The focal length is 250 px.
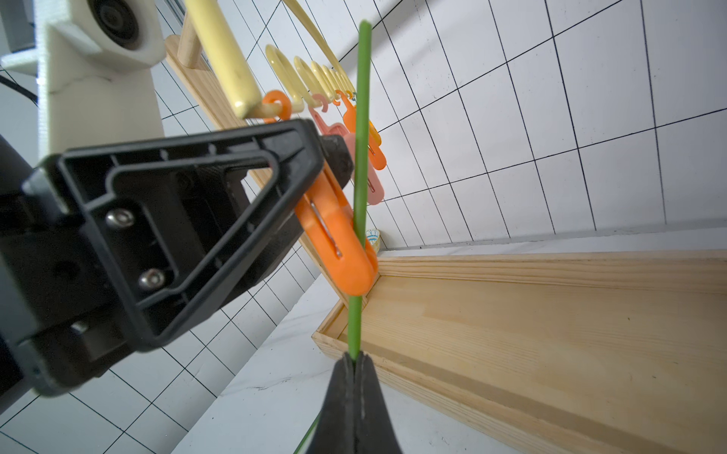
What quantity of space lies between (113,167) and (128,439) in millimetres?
777

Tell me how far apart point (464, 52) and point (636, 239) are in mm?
373

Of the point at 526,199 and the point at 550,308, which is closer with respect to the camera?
the point at 550,308

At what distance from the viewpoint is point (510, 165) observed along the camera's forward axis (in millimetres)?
467

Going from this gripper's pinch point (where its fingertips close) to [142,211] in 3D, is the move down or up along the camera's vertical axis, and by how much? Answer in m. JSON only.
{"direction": "up", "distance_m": 0.055}

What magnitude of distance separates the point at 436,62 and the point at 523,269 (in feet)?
1.17

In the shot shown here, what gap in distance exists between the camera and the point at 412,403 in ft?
1.20

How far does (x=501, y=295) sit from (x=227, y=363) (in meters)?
0.70

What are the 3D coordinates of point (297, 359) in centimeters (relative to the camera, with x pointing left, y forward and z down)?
(12.8, 58.1, 28.2)

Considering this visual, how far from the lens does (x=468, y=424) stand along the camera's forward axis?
0.30 meters

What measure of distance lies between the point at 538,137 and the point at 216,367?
0.88 m

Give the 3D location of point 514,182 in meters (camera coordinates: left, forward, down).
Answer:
(-0.305, 0.479, -0.079)

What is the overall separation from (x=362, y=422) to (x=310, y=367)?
532 millimetres

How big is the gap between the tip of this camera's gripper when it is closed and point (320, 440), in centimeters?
3.7

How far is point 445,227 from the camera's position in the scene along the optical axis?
624 millimetres

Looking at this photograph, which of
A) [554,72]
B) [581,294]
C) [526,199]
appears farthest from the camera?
[526,199]

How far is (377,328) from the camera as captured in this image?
0.51 meters

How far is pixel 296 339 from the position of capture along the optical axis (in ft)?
2.12

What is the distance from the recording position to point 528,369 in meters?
0.31

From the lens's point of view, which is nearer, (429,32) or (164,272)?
(164,272)

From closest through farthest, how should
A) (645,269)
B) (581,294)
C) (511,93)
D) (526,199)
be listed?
(645,269)
(581,294)
(511,93)
(526,199)

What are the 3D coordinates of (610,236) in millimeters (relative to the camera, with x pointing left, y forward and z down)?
(-410, 403, 14)

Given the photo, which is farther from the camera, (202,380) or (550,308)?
(202,380)

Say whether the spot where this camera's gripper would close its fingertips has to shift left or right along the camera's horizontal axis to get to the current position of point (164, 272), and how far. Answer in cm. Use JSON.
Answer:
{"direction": "left", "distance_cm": 6.4}

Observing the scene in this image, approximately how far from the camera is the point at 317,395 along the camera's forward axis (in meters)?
0.47

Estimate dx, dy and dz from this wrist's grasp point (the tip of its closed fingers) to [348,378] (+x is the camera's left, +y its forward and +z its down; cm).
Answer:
(0.2, -1.4, -0.6)

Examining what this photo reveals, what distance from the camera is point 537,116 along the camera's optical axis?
0.41 metres
